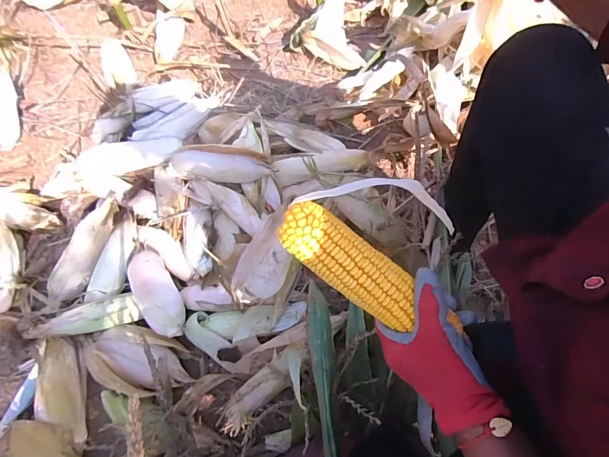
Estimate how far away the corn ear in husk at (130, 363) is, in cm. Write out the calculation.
Edge pixels: (82, 354), (187, 354)
Real size ≈ 18.7 cm
Apparent size = 187 - 82 = 105 px
Focal length ≈ 370 px
Depth = focal length · real size / apparent size = 370 · 18.7 / 105 = 65.9 cm
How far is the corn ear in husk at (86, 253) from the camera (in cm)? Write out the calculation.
Edge pixels: (112, 198), (51, 309)
Real size ≈ 26.7 cm
Apparent size = √((112 - 51)² + (309 - 198)²) = 127 px
Depth = focal length · real size / apparent size = 370 · 26.7 / 127 = 77.8 cm
